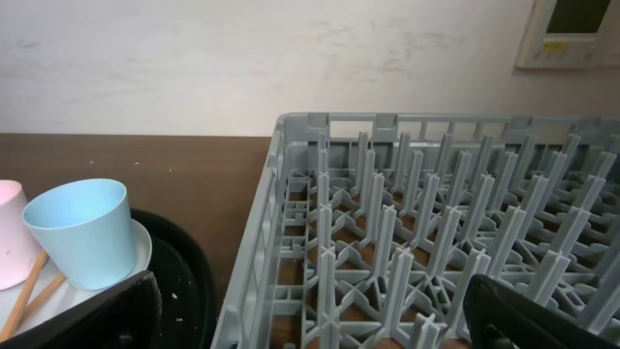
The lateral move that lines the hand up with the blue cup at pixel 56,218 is 0.229 meters to the left.
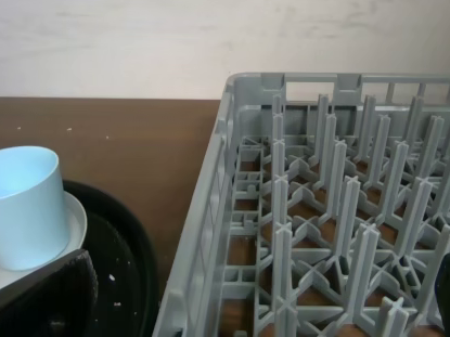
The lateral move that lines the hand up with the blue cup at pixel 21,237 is 0.185 meters to the left.
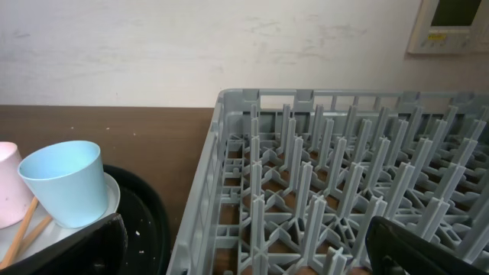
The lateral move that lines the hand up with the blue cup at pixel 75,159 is 0.208 meters to the left.
